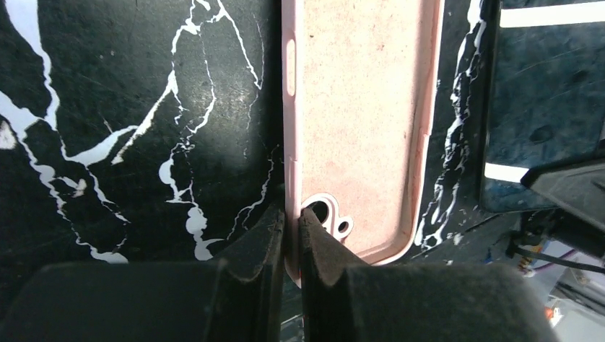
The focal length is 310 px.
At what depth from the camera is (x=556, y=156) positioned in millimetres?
216

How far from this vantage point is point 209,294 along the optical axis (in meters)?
0.033

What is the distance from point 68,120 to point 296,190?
7.9 cm

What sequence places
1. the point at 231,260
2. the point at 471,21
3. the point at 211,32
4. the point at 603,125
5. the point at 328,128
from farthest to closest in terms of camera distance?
the point at 603,125, the point at 471,21, the point at 328,128, the point at 211,32, the point at 231,260

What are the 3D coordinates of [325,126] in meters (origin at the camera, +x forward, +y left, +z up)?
(0.132, -0.010, 0.019)

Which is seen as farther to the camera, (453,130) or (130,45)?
(453,130)

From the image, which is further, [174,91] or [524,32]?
[524,32]

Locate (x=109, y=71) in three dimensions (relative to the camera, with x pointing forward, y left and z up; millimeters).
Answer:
(92, 58, 30)

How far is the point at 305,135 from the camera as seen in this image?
128 millimetres

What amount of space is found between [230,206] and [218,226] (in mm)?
10

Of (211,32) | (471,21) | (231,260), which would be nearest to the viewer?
(231,260)

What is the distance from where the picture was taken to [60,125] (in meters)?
0.091

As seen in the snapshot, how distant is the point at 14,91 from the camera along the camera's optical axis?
8.2 centimetres

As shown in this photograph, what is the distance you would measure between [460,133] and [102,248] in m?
0.214

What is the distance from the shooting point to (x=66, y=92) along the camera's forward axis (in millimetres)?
88

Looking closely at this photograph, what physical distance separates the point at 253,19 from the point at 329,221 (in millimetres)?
92

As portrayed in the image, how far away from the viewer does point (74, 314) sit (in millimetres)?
31

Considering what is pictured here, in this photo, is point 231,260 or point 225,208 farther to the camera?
point 225,208

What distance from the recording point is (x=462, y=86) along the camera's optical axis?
19.2 centimetres

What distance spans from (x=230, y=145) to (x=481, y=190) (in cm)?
22.1

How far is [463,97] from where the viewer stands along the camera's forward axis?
0.648 feet

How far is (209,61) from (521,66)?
0.198 metres

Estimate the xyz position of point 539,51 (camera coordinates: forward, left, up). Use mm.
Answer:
(196, -148, 75)
